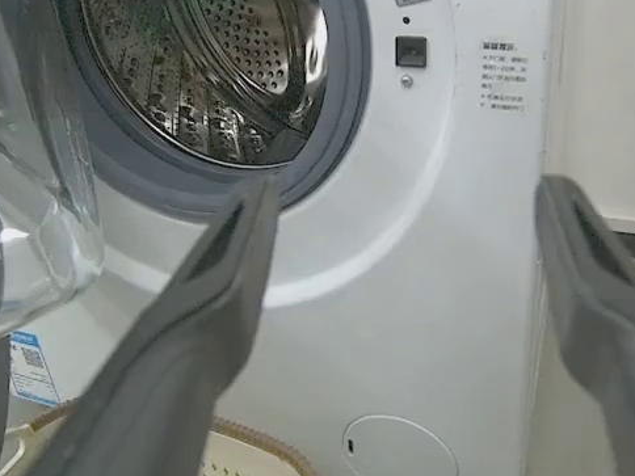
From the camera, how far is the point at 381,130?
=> The point at 381,130 sits about 480 millimetres away.
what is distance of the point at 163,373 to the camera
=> The camera is 81 millimetres from the point at 163,373.
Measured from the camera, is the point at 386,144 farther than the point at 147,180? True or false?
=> false
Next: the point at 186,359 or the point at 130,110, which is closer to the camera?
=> Going with the point at 186,359.
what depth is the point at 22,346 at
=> Approximately 784 millimetres.
